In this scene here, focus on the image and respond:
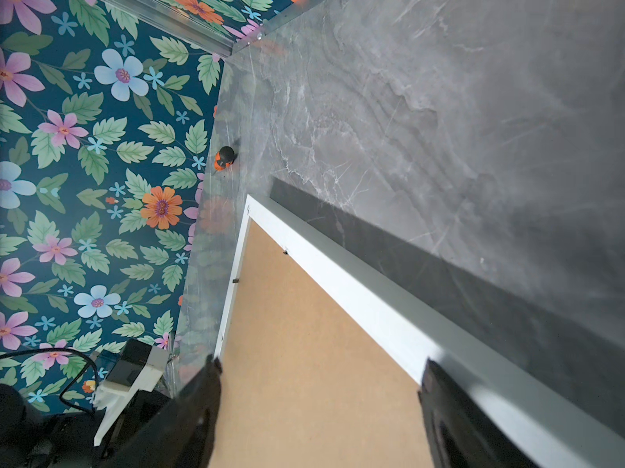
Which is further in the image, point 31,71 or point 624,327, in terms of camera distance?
point 31,71

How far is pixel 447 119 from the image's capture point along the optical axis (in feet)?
0.419

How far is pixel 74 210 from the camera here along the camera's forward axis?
1.966 ft

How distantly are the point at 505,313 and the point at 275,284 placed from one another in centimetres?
16.8

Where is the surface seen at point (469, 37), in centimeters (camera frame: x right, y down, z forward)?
(7.6, -9.0, 12.2)

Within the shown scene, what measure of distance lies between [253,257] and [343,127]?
149 millimetres

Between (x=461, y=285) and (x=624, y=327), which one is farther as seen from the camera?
(x=461, y=285)

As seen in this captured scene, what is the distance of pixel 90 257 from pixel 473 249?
80.8 centimetres

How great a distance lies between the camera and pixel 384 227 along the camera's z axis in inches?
6.12

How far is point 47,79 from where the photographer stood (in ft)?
1.662

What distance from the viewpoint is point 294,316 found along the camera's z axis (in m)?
0.202

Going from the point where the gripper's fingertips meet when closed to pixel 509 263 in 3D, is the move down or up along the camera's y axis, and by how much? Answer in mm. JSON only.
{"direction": "up", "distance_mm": 37}

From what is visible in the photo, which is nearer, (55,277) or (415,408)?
(415,408)

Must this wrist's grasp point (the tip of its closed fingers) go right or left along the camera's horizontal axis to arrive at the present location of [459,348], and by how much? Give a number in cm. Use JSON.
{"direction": "right", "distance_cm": 5.4}

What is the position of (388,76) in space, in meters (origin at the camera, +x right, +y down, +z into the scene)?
(0.049, -0.095, 0.163)

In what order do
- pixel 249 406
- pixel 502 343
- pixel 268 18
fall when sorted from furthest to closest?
1. pixel 268 18
2. pixel 249 406
3. pixel 502 343

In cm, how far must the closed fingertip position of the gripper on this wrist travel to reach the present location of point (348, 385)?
6.6

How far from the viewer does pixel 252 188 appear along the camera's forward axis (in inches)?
13.68

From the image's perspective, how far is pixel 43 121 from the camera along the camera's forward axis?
1.723 feet

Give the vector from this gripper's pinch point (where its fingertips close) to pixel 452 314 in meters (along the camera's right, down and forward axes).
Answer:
(0.062, -0.014, 0.023)

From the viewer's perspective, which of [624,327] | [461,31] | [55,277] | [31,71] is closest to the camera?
[624,327]

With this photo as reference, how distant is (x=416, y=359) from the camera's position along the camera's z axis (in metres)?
0.106

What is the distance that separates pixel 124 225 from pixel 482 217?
763mm

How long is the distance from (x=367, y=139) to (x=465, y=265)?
0.098 meters

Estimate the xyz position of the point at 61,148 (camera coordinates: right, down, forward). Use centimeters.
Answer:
(-52.1, -16.6, 55.2)

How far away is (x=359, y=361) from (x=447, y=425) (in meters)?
0.072

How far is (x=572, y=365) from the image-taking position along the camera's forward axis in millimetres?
85
